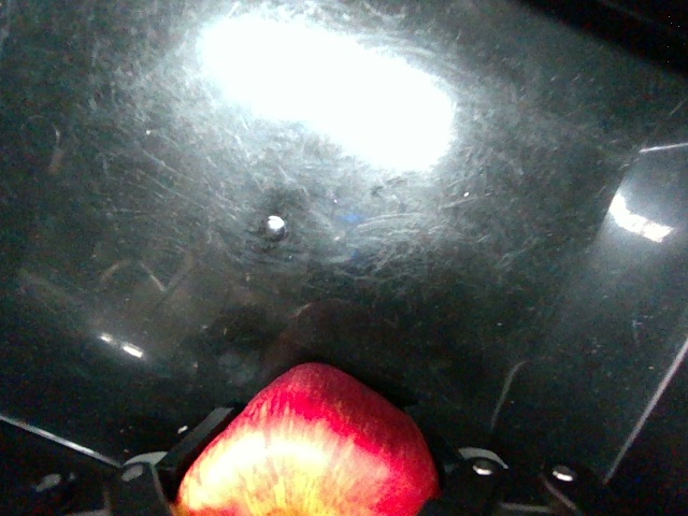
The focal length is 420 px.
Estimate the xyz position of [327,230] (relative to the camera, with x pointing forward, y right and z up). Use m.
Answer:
(0.143, -0.007, 0.011)

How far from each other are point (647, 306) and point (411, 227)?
8.6 centimetres

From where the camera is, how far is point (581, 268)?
0.464ft

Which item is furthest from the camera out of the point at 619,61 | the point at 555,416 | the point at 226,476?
the point at 555,416

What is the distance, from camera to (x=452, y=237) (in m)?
0.142

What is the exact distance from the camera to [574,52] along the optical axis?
129mm

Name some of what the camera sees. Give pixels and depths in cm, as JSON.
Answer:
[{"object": "glossy box floor", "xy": [323, 214], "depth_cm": 14.1}, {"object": "apple", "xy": [312, 442], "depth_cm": 10.3}]

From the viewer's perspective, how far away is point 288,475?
0.100 m

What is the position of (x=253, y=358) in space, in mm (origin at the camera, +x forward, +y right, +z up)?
(153, -35, -35)

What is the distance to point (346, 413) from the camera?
0.364 feet

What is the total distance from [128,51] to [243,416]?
0.124m

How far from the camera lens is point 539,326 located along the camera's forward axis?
0.144 m

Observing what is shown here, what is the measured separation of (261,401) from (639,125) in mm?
144

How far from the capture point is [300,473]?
0.100 meters

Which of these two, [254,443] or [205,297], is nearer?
[254,443]

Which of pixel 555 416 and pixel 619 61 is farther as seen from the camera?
pixel 555 416

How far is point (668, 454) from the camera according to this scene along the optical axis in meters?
0.144
